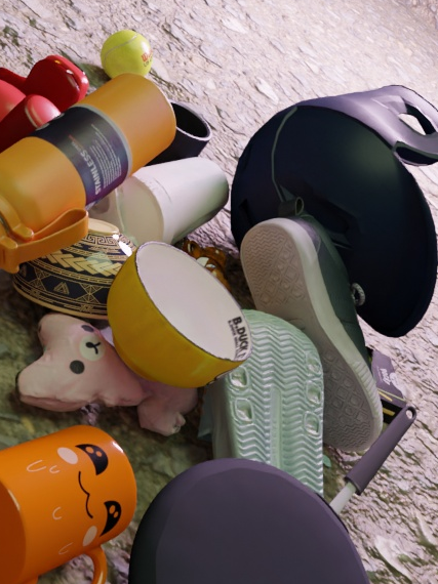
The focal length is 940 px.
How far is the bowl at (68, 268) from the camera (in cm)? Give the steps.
Edge pixels: (90, 218), (54, 311)
Actual span across the line of sight ≈ 8.2 cm
Apparent span = √((90 - 54)² + (311 - 218)²) = 100 px
Distance = focal length · actual span / apparent span = 940 · 8.2 / 100 = 77.1 cm
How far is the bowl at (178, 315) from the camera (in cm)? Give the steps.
Edge pixels: (172, 246), (173, 387)
Actual span across the line of sight ≈ 10.7 cm
Apparent span = √((173 - 172)² + (387 - 246)²) = 141 px
Distance = focal length · actual span / apparent span = 940 · 10.7 / 141 = 71.3 cm
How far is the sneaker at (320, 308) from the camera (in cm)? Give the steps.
Edge pixels: (276, 217), (355, 453)
Actual span across the line of sight ≈ 23.0 cm
Apparent span = √((355 - 276)² + (453 - 217)²) = 249 px
Distance = focal length · actual span / apparent span = 940 · 23.0 / 249 = 86.8 cm
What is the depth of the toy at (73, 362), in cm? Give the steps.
Edge pixels: (15, 385), (141, 386)
Actual span across the line of sight ≈ 9.5 cm
Apparent span = √((141 - 15)² + (386 - 385)²) = 126 px
Distance = focal length · actual span / apparent span = 940 · 9.5 / 126 = 70.9 cm
